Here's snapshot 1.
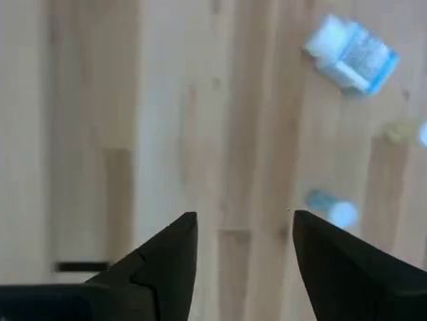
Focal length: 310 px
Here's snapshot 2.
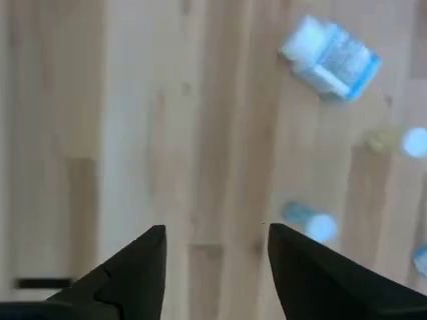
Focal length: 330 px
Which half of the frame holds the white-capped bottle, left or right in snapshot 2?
right
